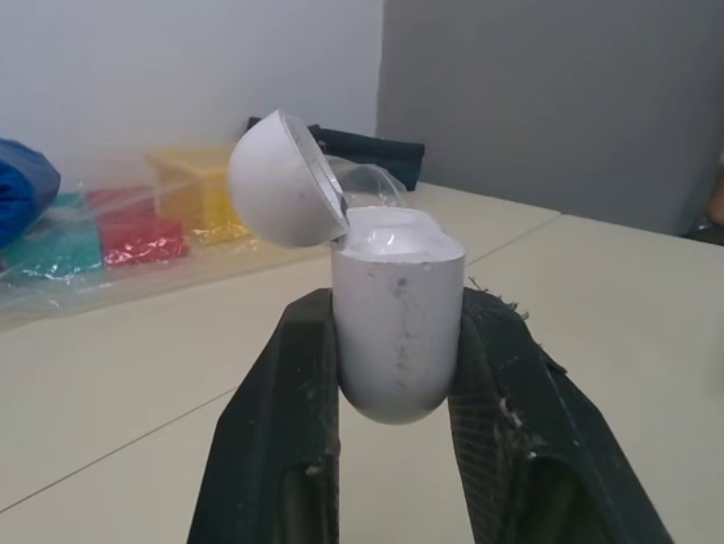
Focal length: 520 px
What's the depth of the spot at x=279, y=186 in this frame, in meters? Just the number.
0.073
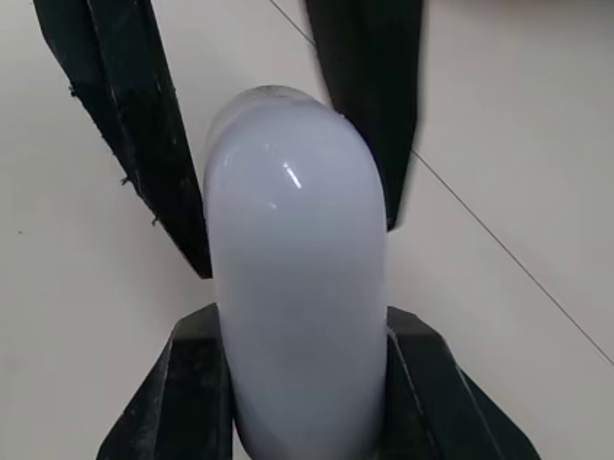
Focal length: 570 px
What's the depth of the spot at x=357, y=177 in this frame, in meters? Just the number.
0.070
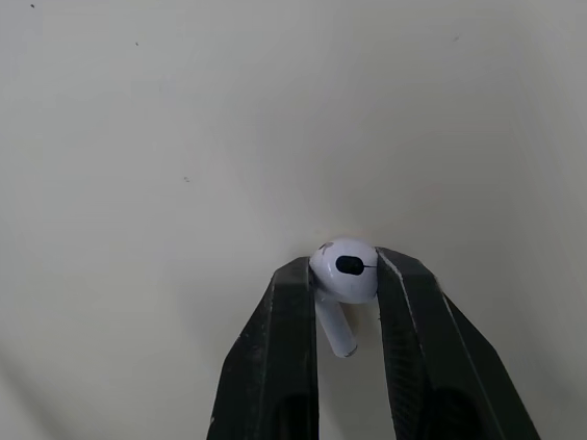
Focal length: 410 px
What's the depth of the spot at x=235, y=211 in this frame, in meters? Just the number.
0.104
